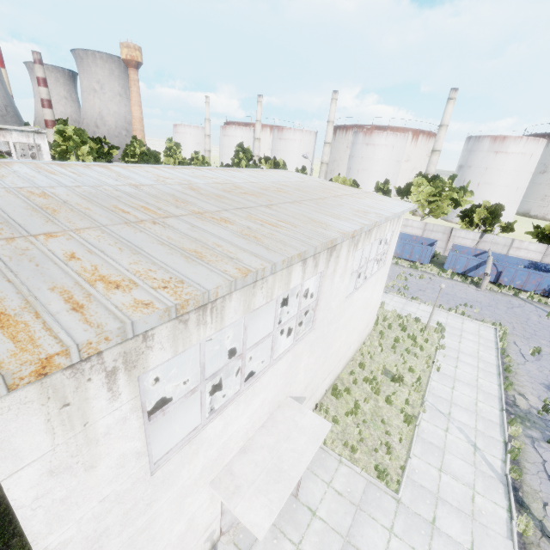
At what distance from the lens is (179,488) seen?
518 centimetres

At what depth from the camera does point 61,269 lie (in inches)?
135

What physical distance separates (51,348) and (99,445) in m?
1.88

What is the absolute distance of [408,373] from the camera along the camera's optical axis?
47.6ft

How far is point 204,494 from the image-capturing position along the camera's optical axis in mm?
6055

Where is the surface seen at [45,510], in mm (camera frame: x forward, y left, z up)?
(3111, 2601, -2659)

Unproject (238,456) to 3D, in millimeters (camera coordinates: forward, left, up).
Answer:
(6688, 888, -4420)

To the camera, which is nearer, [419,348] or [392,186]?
[419,348]

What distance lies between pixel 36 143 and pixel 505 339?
67.8 m

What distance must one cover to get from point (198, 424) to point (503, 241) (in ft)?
129

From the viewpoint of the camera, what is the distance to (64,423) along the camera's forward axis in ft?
9.79

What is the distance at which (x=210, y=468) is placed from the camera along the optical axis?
5953 mm

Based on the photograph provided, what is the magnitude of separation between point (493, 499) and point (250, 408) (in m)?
9.34

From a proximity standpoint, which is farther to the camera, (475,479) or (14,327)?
(475,479)

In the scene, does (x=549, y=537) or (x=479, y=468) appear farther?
(x=479, y=468)

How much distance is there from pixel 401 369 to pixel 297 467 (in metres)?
10.2

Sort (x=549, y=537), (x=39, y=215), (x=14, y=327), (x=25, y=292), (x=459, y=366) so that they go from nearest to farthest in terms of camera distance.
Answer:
(x=14, y=327) → (x=25, y=292) → (x=39, y=215) → (x=549, y=537) → (x=459, y=366)

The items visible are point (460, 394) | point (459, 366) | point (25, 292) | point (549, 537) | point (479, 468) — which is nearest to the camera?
point (25, 292)

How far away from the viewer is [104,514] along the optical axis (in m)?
3.86

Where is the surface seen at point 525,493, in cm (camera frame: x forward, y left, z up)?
(939, -855, -747)

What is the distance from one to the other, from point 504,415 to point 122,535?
15.1m

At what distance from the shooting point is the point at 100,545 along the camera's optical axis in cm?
398

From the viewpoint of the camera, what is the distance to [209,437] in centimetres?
551
